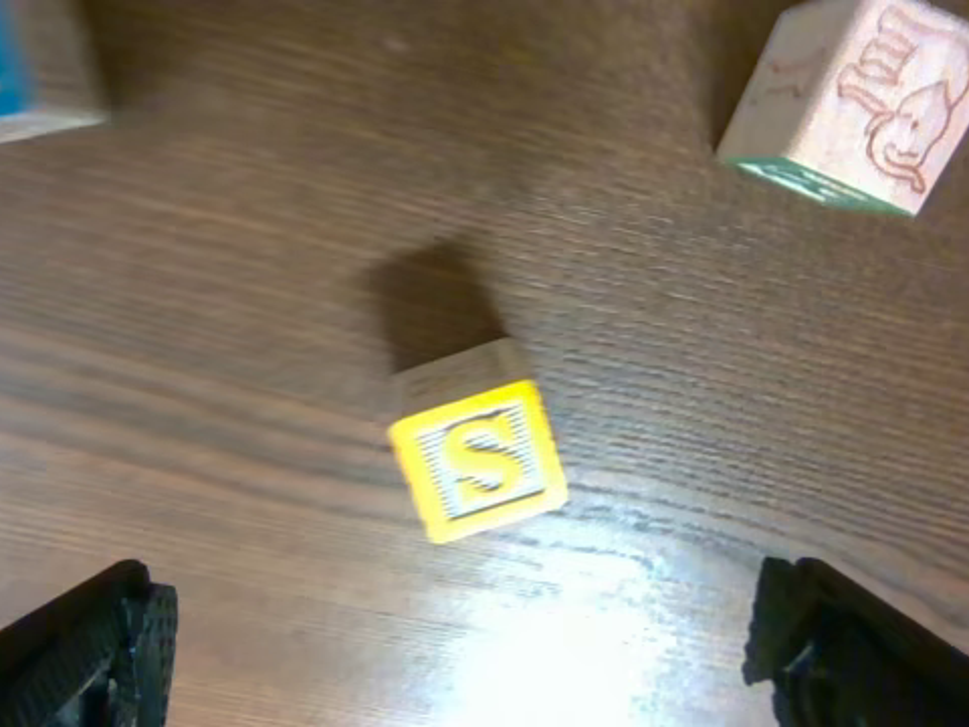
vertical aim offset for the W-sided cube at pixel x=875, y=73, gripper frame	up: 70 millimeters
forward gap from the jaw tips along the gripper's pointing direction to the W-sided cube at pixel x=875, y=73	55 millimeters
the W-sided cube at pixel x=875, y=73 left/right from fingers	right: 79 millimeters
